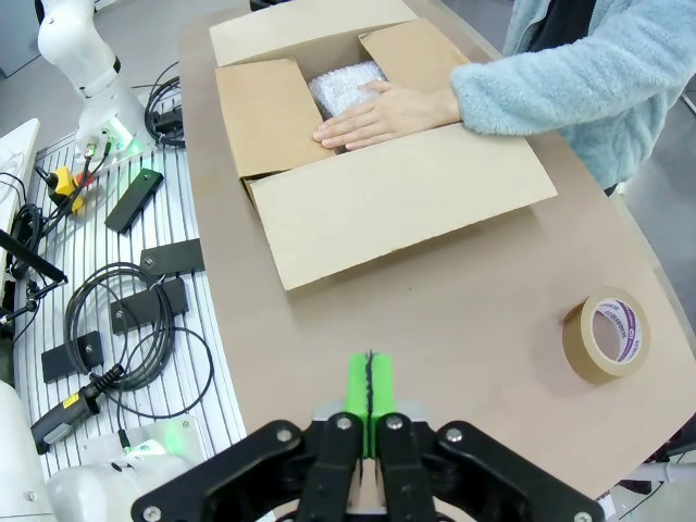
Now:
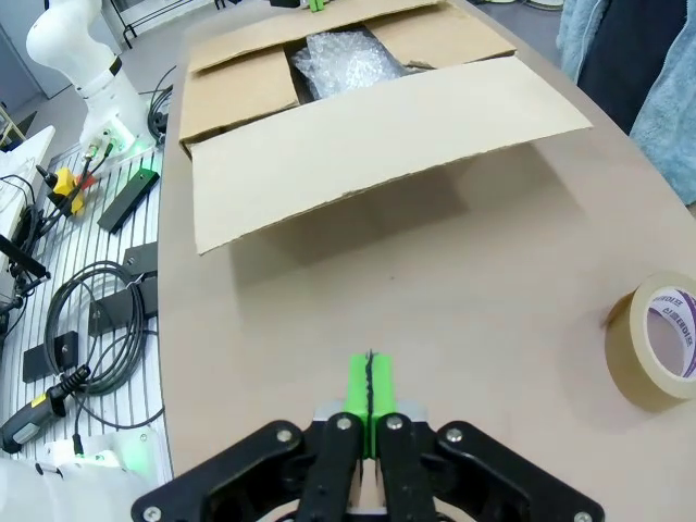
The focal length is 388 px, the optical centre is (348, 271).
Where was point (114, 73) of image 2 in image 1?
[117, 71]
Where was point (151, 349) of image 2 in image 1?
[181, 344]
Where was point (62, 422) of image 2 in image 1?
[94, 418]
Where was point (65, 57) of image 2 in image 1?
[74, 56]
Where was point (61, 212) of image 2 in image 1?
[63, 212]
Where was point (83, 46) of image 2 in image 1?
[92, 45]
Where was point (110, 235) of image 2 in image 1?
[119, 235]
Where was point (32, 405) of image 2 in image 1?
[64, 405]
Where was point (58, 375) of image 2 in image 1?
[86, 375]
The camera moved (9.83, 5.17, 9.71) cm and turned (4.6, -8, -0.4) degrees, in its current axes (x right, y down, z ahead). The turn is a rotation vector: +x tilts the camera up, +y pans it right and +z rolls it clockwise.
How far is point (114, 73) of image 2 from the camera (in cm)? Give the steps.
In image 1: (117, 71)
Lens distortion: too large to triangulate
Estimated depth ~ 63.6 cm
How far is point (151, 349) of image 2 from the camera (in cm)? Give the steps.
In image 1: (181, 344)
Lens distortion: too large to triangulate
Estimated depth ~ 51.3 cm
